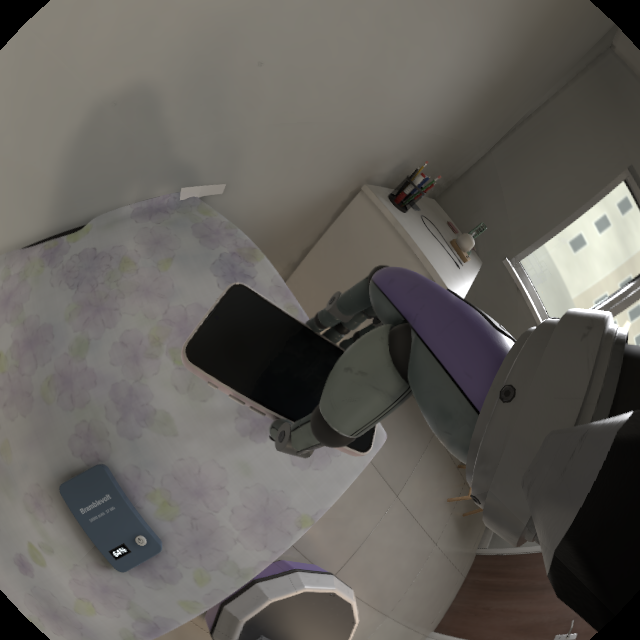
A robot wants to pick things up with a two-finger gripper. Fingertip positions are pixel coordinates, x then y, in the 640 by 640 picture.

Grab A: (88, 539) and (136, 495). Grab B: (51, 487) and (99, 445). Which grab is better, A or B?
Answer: A

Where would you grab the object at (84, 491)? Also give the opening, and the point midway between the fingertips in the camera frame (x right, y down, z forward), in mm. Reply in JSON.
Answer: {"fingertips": [[82, 533], [141, 500]], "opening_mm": 90, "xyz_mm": [-210, 199, 131]}

